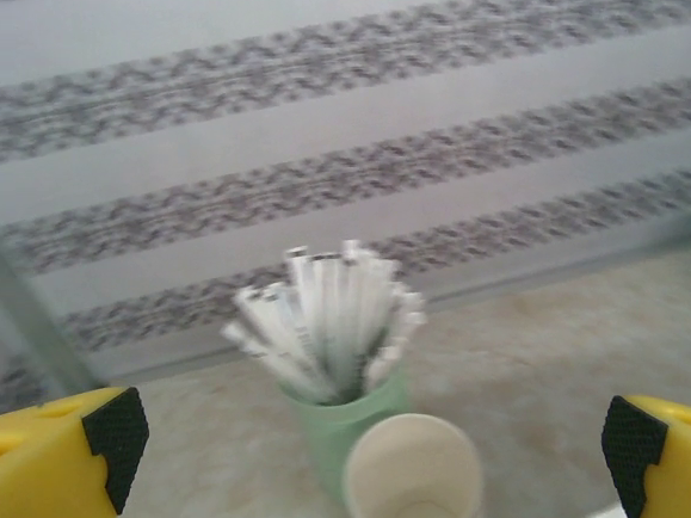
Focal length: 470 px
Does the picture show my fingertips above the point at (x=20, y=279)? no
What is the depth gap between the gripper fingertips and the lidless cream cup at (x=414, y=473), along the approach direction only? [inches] 7.0
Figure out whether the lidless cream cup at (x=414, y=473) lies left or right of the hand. right
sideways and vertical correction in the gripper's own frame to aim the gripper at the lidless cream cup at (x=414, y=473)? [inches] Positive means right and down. 1.3, 9.7
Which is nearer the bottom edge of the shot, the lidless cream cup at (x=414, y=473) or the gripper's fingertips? the lidless cream cup at (x=414, y=473)
